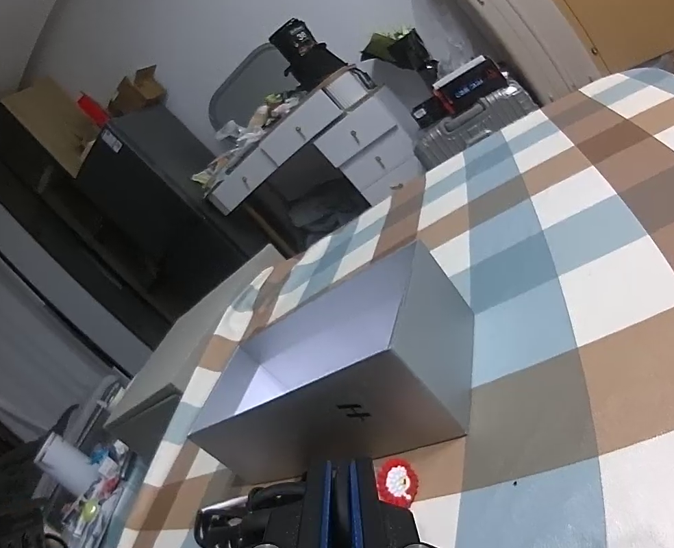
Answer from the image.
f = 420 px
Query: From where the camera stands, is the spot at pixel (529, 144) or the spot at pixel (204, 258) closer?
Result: the spot at pixel (529, 144)
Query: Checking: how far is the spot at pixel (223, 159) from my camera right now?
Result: The spot at pixel (223, 159) sits about 2.07 m away.
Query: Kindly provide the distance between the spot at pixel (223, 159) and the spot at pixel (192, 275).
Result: 0.69 m
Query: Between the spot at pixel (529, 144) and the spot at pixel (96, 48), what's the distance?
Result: Close to 2.78 m.
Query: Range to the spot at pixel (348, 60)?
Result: The camera is 1.96 m from the spot at pixel (348, 60).
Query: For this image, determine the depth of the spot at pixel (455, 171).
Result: Estimated at 0.52 m.
